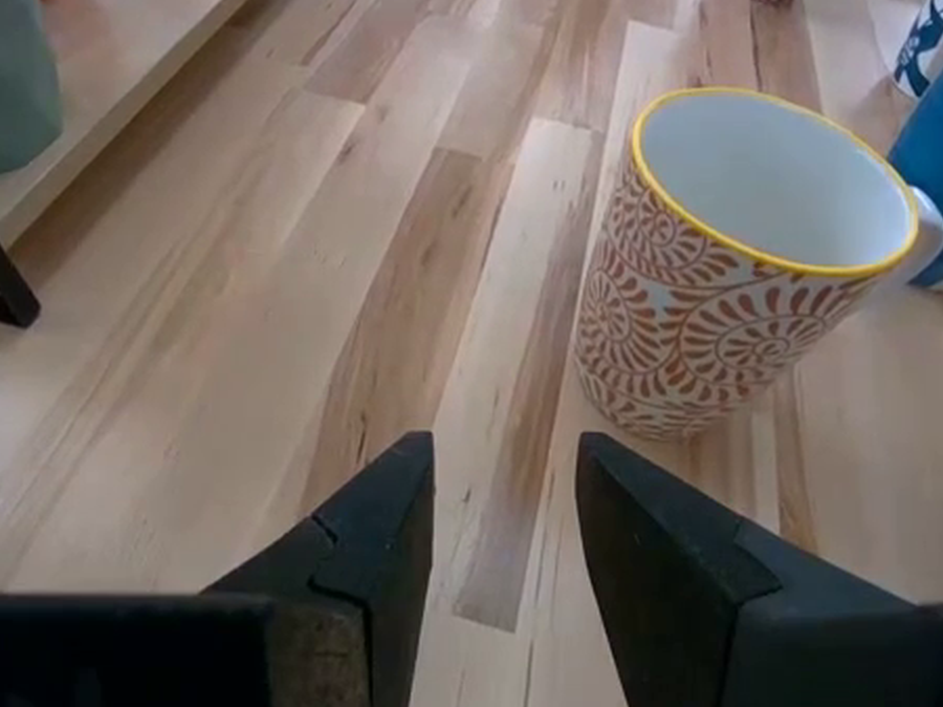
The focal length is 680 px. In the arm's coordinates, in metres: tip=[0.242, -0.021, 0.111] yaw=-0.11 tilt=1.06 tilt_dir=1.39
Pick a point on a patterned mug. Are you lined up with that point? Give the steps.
Patterned mug: at (732, 256)
Going straight down, the gripper lands at: (437, 675)
Gap right in the picture ≈ 0.066 m
Gap up in the picture ≈ 0.078 m
Picture right, in the arm's axes = (cos(yaw), sin(yaw)) = (cos(-0.11), sin(-0.11)) = (0.994, -0.110)
Picture up, in the arm's axes = (-sin(yaw), cos(yaw)) = (0.110, 0.994)
Move = gap right * picture right + gap up * picture up = 0.066 * (0.994, -0.110) + 0.078 * (0.110, 0.994) = (0.074, 0.070) m
New position = tip + move = (0.242, -0.021) + (0.074, 0.070) = (0.316, 0.049) m
Length of the move = sqrt(0.074^2 + 0.070^2) = 0.102 m
Lined up (within 0.02 m)? 0.102 >= 0.02, so no
